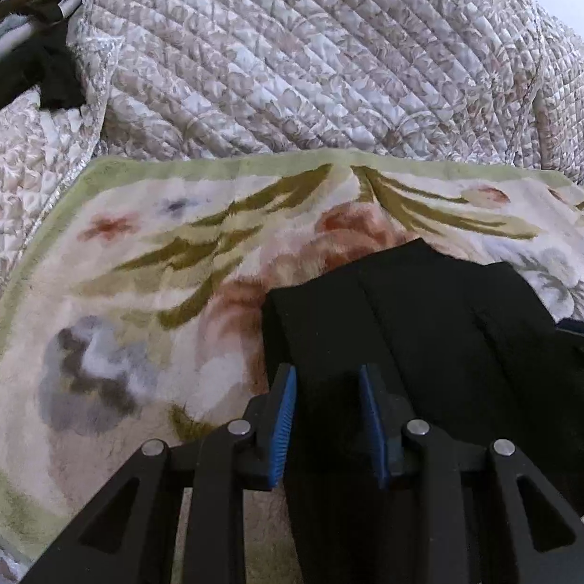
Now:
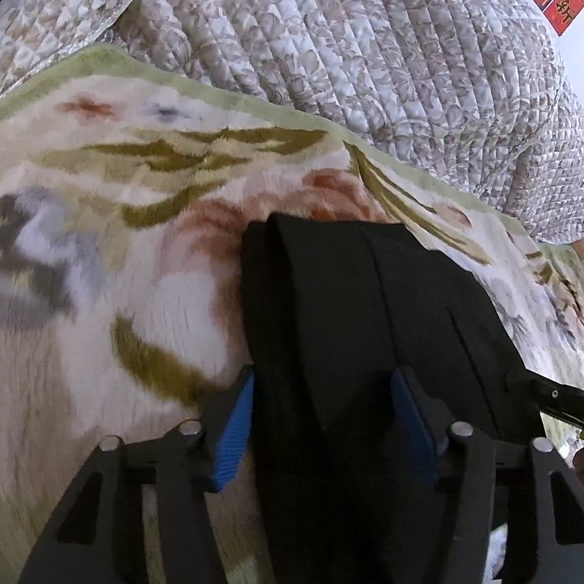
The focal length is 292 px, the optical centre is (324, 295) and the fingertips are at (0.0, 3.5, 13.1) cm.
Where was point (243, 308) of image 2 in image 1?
[270, 376]
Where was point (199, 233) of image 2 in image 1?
[227, 316]
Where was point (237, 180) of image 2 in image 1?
[252, 253]
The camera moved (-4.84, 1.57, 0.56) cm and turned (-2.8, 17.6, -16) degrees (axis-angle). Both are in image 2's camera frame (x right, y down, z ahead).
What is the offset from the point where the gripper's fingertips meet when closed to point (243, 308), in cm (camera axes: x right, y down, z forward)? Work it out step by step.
Match in image 1: (270, 376)
Lens distortion: small
Corrected for the turn = (270, 376) rotated by (2.8, -17.6, 16) degrees = (149, 337)
Parallax in x = 149 - 243 = -94 px
Pixels from centre = 149 - 324 = -175 px
Depth = (focal length * move right - pixels from centre * move ahead) / parallax = (292 * (-4.84) - (-175) * 0.56) / (-94) = (-1413.28 - (-98)) / (-94) = -1315.28 / (-94) = 14.0 cm
Right of the camera = (x - centre x) * depth / focal length = (243 - 324) * 14.0 / 292 = -3.9 cm
Down from the camera = (y - centre y) * depth / focal length = (308 - 295) * 14.0 / 292 = 0.6 cm
Offset = (right, down, depth) - fingertips = (-3.9, 0.6, 14.0) - (0.0, 3.5, 13.1) = (-3.9, -2.9, 0.9) cm
Would closing now pinch that exact spot? no
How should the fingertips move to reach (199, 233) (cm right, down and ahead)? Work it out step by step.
Match in image 1: (227, 316)
Lens distortion: large, but it has little effect on this depth
Corrected for the turn = (227, 316) rotated by (2.8, -17.6, 16) degrees = (113, 258)
Parallax in x = 113 - 199 = -86 px
Pixels from centre = 113 - 324 = -211 px
Depth = (focal length * move right - pixels from centre * move ahead) / parallax = (292 * (-4.84) - (-211) * 0.56) / (-86) = (-1413.28 - (-118.16)) / (-86) = -1295.12 / (-86) = 15.1 cm
Right of the camera ≈ -7.0 cm
Down from the camera ≈ -3.5 cm
Offset = (right, down, depth) - fingertips = (-7.0, -3.5, 15.1) - (0.0, 3.5, 13.1) = (-7.0, -7.0, 2.0) cm
Would closing now pinch that exact spot? no
